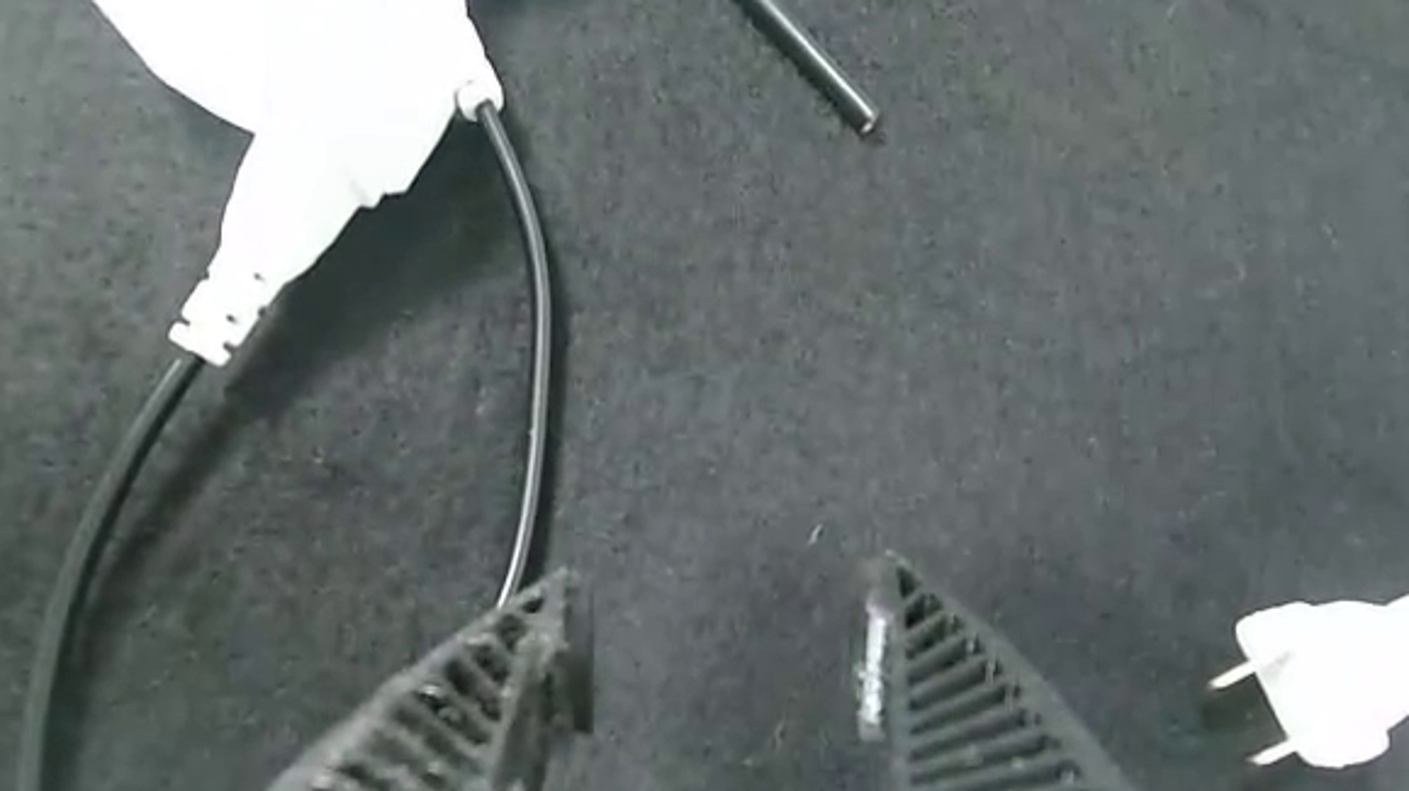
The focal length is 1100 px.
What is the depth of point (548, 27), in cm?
18.6
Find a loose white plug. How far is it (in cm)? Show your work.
Pixel: (1342, 670)
Edges: (1333, 601), (1357, 763)
Apparent size = √((1357 − 1333)² + (763 − 601)²) = 164 px
Real size ≈ 2.3 cm
Depth = focal length × real size ÷ apparent size = 1100 × 2.3 ÷ 164 = 15.4 cm
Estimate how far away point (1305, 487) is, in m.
0.175
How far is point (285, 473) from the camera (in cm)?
16.4
